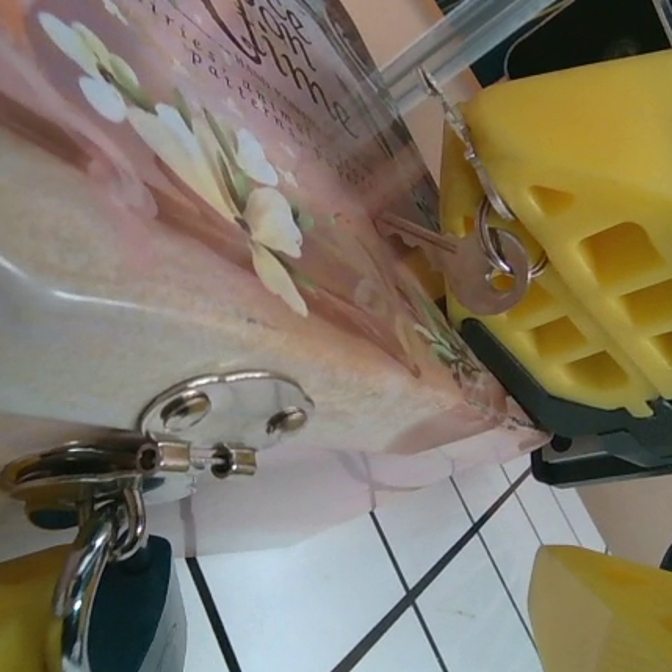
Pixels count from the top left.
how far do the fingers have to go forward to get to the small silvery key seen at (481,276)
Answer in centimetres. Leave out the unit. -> 3.1
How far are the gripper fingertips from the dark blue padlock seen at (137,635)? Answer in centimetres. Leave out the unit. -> 3.0
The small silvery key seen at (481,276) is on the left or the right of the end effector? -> right
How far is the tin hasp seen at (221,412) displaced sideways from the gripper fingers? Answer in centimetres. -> left 1.0
